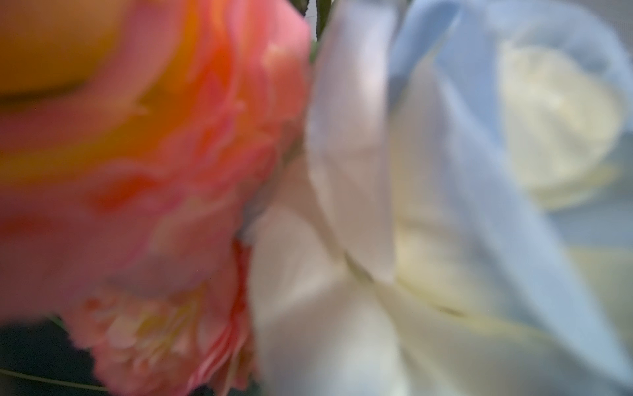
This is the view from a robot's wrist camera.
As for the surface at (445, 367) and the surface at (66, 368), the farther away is the surface at (66, 368).
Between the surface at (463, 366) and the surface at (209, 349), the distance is 7.4 cm.
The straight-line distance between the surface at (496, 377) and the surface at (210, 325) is 9.3 cm.
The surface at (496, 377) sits 7.2 cm from the camera.
